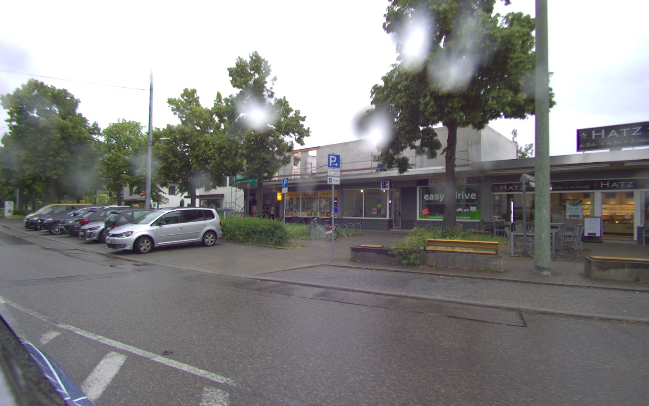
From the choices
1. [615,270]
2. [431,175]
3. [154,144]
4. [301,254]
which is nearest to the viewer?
[615,270]

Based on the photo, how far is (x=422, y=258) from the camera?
9.07 m

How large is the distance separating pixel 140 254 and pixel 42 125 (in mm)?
27211

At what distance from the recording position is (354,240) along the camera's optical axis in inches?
670

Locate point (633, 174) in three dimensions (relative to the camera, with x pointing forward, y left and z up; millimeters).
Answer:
(14872, -13839, 1176)

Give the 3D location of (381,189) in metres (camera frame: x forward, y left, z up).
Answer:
(22.09, -4.08, 0.81)

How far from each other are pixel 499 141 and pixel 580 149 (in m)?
6.41

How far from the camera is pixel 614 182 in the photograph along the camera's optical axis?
1532cm

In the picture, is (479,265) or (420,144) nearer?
(479,265)

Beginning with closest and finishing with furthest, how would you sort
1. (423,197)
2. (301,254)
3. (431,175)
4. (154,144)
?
1. (301,254)
2. (431,175)
3. (423,197)
4. (154,144)

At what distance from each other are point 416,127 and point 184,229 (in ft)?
33.7

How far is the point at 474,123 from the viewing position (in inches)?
612

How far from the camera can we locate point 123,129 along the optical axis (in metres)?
38.4

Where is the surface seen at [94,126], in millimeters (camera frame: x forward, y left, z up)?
(33510, 22319, 7278)

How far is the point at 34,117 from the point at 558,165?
4084 cm

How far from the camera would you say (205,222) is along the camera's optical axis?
46.4 ft

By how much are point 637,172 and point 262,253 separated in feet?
54.1

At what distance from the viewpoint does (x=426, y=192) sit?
75.3 ft

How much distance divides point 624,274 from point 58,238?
2368 centimetres

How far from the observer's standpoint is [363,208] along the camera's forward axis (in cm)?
2415

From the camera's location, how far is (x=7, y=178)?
45.8 metres

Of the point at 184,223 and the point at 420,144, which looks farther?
the point at 420,144

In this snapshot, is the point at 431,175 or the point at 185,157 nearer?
the point at 431,175
